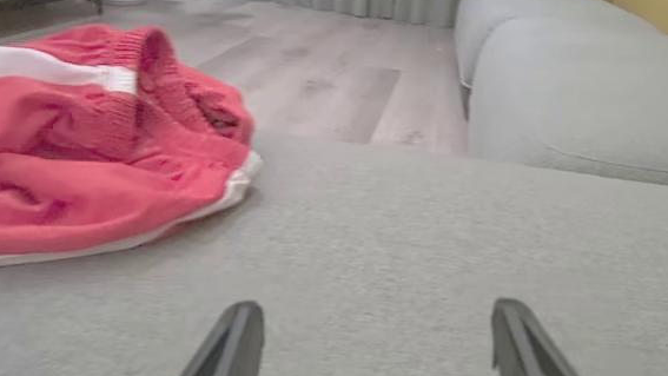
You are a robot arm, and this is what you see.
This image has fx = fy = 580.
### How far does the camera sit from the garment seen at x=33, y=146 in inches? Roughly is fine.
13

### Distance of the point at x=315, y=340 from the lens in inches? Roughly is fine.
9

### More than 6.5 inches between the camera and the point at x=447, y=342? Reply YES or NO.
YES

